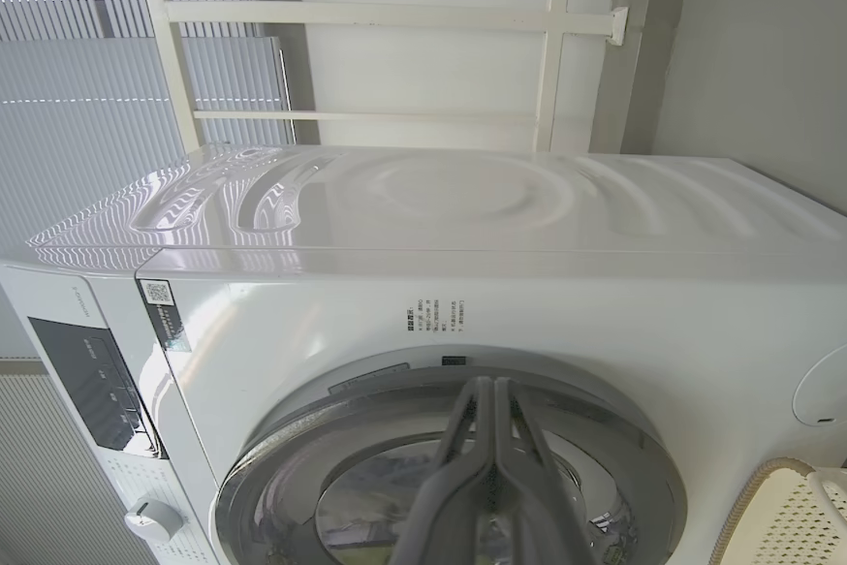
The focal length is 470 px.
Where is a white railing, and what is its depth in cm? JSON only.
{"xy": [559, 22], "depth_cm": 92.0}
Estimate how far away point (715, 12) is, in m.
0.73
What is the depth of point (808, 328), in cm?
38.2
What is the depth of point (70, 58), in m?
0.85
